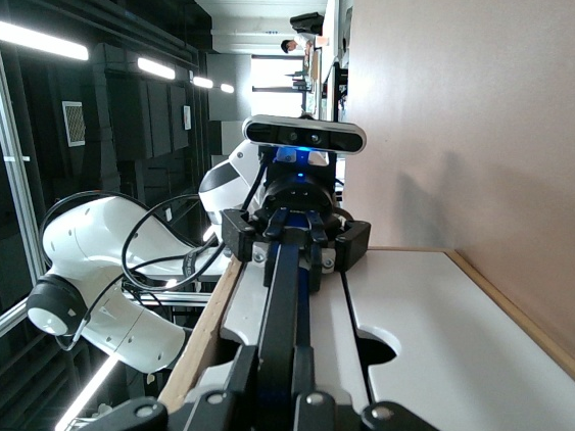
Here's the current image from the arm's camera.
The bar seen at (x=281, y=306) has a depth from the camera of 0.182 m.
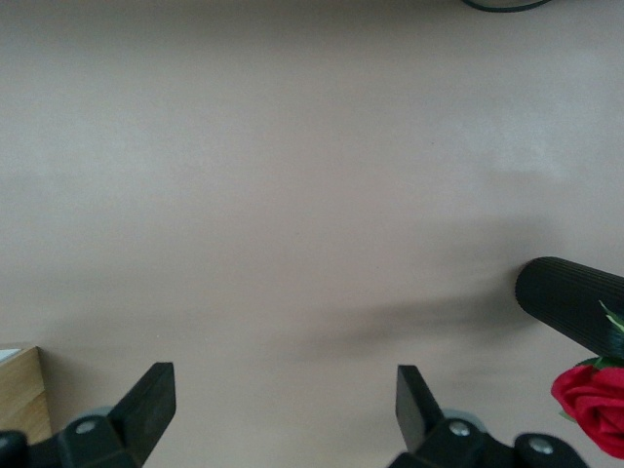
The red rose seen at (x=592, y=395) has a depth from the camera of 0.238 m.
